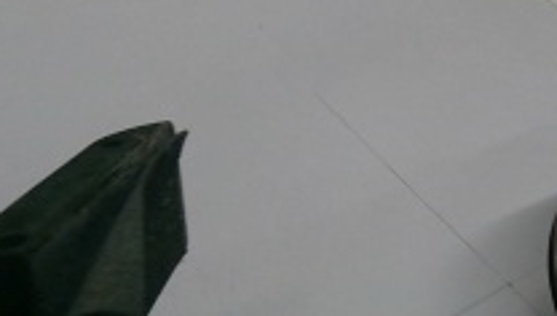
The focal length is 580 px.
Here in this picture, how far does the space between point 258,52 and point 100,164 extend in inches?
9.92

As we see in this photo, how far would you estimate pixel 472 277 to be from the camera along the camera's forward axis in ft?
0.665

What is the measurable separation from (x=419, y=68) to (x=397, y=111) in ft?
0.152

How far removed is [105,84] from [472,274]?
0.631 feet

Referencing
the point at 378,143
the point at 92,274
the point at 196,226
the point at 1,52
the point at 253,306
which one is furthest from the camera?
the point at 1,52

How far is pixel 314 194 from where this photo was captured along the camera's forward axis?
0.236 metres

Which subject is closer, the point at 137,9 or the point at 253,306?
the point at 253,306

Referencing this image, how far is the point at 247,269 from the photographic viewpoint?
20.7 cm

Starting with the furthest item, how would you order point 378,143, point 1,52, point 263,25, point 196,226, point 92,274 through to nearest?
point 263,25 → point 1,52 → point 378,143 → point 196,226 → point 92,274

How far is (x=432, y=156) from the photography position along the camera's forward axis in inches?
10.08

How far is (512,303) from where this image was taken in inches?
7.62

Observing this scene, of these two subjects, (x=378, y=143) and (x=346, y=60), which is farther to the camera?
(x=346, y=60)

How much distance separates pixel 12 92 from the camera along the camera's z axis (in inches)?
11.29

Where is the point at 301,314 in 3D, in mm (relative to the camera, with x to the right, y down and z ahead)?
(8, 50, 192)

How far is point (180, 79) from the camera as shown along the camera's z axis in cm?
30.1

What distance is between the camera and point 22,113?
0.902 feet

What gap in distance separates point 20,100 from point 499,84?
0.775 feet

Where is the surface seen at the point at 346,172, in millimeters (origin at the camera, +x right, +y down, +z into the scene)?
(30, 6, 247)

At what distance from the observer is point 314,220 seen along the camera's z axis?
225 mm

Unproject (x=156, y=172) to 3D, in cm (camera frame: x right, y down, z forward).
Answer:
(-1.6, 0.2, 8.3)

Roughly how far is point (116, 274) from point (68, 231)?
0.011m

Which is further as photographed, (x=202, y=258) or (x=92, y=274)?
(x=202, y=258)

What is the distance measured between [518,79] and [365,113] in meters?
0.099
